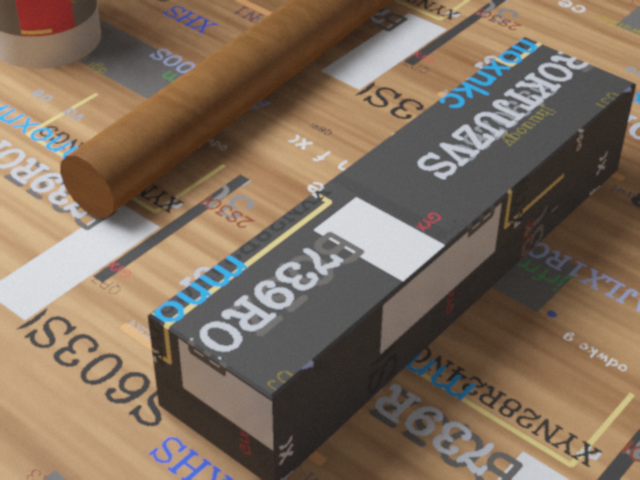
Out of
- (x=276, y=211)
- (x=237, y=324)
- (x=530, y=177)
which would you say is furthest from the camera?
(x=276, y=211)

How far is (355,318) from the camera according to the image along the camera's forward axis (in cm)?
32.3

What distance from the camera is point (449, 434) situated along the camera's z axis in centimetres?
34.3

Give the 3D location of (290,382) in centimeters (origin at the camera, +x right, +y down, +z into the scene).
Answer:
(-0.8, 3.6, 30.7)

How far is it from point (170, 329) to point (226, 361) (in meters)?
0.020

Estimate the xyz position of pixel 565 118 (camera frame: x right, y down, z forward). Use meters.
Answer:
(0.080, -0.040, 0.392)

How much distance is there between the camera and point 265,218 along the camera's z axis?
0.413 meters

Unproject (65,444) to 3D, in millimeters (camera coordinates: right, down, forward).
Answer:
(-72, 58, 340)

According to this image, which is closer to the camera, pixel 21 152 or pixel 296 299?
pixel 296 299

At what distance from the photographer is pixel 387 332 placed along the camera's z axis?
34.0 cm

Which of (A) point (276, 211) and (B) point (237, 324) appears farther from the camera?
(A) point (276, 211)

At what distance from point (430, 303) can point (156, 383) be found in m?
0.083

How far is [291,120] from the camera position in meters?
0.456

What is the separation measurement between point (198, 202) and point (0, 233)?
0.223ft

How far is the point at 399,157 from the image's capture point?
0.376 meters

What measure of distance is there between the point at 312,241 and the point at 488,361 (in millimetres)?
67

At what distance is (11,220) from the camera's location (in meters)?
0.412

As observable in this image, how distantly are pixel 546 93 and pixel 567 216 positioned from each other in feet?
0.143

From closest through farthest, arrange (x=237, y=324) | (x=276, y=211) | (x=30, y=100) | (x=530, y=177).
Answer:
(x=237, y=324) < (x=530, y=177) < (x=276, y=211) < (x=30, y=100)

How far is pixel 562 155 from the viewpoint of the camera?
384 millimetres

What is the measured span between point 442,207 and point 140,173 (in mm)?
109

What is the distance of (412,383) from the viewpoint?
35.8 cm
